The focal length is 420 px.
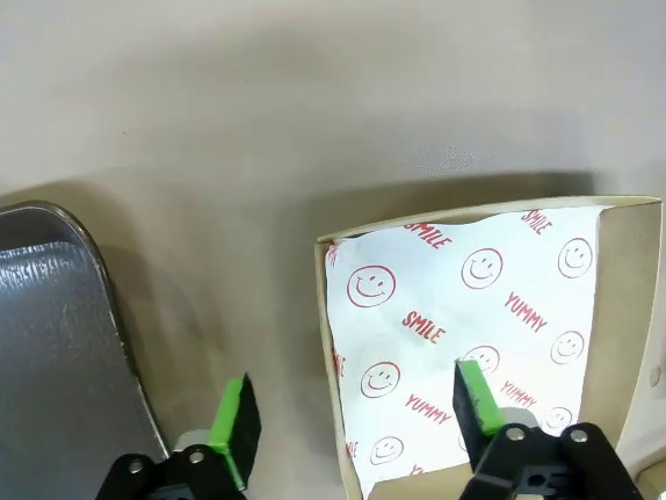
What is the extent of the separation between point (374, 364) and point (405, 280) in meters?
0.039

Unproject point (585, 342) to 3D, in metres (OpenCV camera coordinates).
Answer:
(0.120, 0.044, 0.172)

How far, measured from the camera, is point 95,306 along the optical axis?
15.7cm

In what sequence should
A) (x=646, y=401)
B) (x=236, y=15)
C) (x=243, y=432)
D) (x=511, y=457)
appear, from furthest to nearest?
(x=646, y=401) > (x=236, y=15) > (x=243, y=432) > (x=511, y=457)

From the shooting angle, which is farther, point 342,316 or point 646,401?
point 646,401

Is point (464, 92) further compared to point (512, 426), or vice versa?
point (464, 92)

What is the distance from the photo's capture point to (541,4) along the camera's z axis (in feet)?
0.439

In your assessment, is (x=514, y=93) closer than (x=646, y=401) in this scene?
Yes

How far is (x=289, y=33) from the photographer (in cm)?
13.7

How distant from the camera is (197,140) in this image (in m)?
0.146

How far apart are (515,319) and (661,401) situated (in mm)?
138

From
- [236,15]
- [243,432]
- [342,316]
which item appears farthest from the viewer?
[342,316]

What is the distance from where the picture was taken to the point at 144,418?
172 millimetres

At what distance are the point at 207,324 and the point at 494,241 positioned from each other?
4.73 inches

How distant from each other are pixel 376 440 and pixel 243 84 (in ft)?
0.533

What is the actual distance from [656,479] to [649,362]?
4.13 inches

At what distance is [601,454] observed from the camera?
0.077 meters

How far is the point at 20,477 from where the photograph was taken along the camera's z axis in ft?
0.614

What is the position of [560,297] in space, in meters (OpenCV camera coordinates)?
(0.100, 0.021, 0.166)

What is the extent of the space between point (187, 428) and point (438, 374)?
118 mm

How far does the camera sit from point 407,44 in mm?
139

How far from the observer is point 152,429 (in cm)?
17.3

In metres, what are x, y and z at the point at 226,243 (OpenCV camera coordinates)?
(-0.040, -0.003, 0.156)
